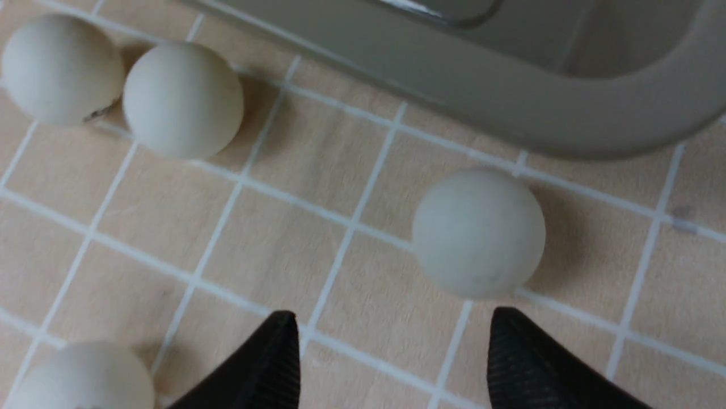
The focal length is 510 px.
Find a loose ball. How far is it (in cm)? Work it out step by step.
Position in the image: (478, 231)
Endpoints: (418, 204), (539, 262)
Span in the image = sqrt((539 - 418)^2 + (262 - 204)^2) = 134 px
Actual span ≈ 3.9 cm
Depth = focal length * actual span / span in the image = 510 * 3.9 / 134 = 14.8 cm
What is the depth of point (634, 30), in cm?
18.9
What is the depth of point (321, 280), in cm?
18.3
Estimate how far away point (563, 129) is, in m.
0.093
